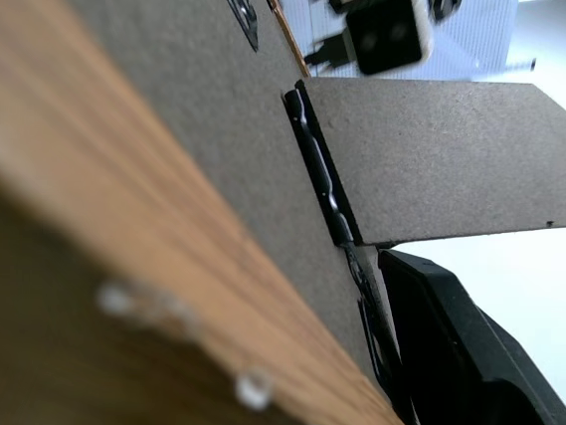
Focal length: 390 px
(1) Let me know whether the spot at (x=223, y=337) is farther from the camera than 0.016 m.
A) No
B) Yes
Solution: B
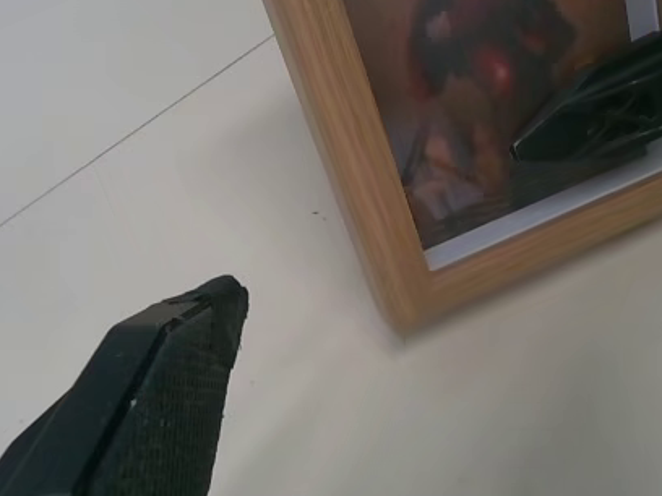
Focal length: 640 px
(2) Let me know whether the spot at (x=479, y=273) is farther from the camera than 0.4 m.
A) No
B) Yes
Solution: A
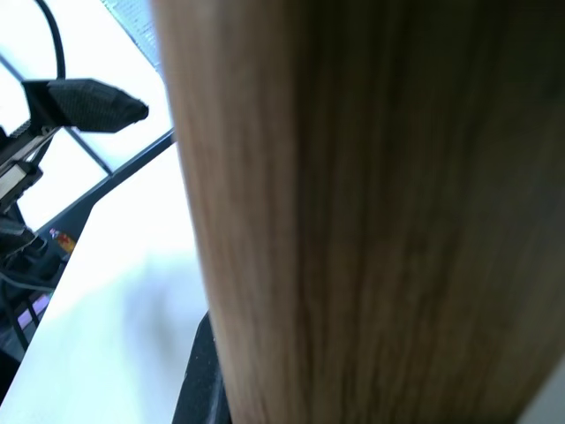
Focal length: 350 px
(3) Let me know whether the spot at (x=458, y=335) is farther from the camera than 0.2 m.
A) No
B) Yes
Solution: A
